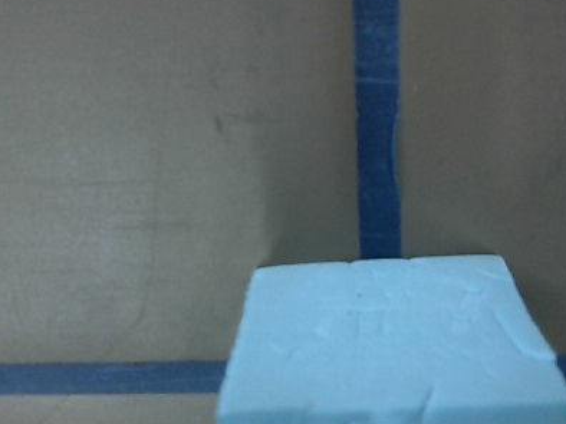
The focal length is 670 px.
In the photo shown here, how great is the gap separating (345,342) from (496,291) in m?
0.038

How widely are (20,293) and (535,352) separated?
0.415 ft

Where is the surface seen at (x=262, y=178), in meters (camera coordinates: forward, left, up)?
(0.159, 0.005, 0.008)

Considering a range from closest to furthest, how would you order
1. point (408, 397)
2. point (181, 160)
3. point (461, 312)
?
point (408, 397) < point (461, 312) < point (181, 160)

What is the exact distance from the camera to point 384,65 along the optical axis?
0.482ft

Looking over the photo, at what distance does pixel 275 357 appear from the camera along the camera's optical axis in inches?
4.99

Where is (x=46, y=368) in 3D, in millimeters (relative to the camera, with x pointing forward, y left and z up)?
(184, 63, -42)

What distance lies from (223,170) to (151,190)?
18mm

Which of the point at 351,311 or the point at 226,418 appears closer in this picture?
the point at 226,418

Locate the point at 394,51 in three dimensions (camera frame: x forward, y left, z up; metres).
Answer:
(0.146, -0.024, 0.035)

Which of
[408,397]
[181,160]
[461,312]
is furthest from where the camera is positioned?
[181,160]

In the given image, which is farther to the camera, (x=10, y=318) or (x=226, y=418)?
(x=10, y=318)

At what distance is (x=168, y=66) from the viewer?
0.498 ft

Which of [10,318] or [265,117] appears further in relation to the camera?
[10,318]

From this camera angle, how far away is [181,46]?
5.91 inches

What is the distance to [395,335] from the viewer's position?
131 millimetres

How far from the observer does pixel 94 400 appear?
18.6 centimetres

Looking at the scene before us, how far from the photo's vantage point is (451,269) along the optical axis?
155mm

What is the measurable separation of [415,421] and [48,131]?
106 millimetres

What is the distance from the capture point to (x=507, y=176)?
15.3cm

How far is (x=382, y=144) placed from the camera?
15.3 cm

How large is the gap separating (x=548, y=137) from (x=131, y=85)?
9.6 cm

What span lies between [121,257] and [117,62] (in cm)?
4.8
